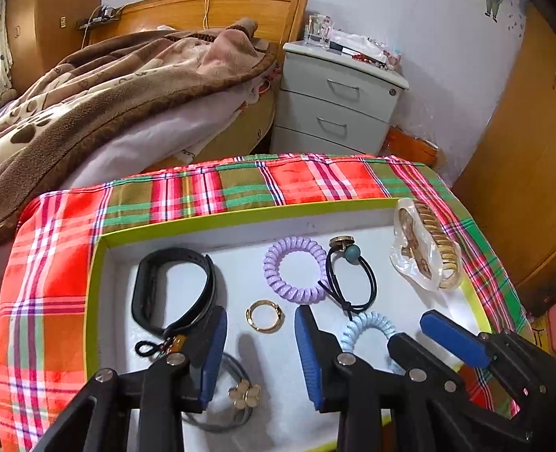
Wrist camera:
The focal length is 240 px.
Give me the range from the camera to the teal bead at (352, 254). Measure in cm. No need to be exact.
Approx. 18 centimeters
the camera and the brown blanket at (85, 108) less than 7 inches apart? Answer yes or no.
No
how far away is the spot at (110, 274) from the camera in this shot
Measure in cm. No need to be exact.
Approx. 14 centimeters
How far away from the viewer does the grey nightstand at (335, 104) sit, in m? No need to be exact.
Approx. 0.70 meters
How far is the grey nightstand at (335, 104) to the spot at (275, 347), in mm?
Approx. 761 millimeters
